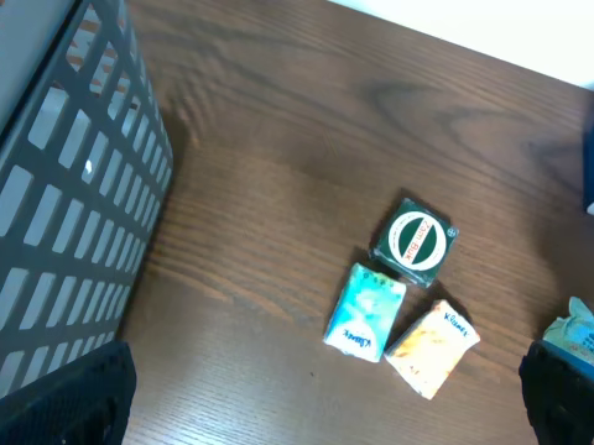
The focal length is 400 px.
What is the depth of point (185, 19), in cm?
43.6
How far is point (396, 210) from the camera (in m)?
0.41
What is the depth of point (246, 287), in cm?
37.9
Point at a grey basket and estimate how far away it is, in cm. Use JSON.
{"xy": [51, 153], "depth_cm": 16.2}
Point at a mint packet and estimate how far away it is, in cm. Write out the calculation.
Pixel: (373, 294)
Endpoints: (349, 354), (381, 275)
Apparent span = sqrt((381 - 349)^2 + (354 - 275)^2) = 85 px
True span ≈ 7.5 cm
Depth = focal length * true span / apparent span = 400 * 7.5 / 85 = 35.3 cm
